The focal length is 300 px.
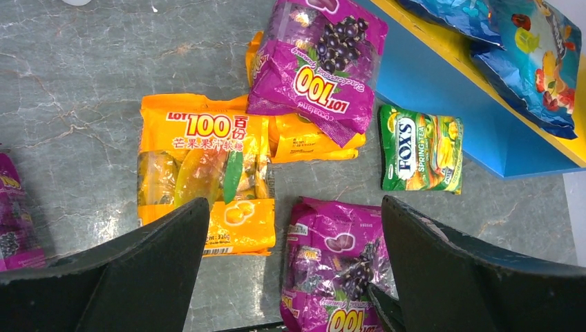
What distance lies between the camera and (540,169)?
1.710 ft

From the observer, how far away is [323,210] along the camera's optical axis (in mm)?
351

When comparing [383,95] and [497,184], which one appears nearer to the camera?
[383,95]

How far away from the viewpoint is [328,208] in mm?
355

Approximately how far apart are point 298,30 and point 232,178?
0.534ft

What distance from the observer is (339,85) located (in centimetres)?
31.5

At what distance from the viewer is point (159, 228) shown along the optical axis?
102mm

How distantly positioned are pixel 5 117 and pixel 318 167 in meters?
0.343

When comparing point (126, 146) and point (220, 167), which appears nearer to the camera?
point (220, 167)

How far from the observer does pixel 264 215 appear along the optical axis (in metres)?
0.316

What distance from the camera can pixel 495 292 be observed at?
0.208ft

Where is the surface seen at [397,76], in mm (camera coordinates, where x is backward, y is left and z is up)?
(-495, -167, 151)

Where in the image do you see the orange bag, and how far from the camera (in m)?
(201, 167), 0.285 m

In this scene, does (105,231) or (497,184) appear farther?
(497,184)

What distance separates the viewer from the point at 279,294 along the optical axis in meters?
0.367

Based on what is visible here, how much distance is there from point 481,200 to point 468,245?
0.550m

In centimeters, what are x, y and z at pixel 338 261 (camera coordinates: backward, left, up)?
(-34.5, -4.7, -11.0)

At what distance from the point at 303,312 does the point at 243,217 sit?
11.8 centimetres
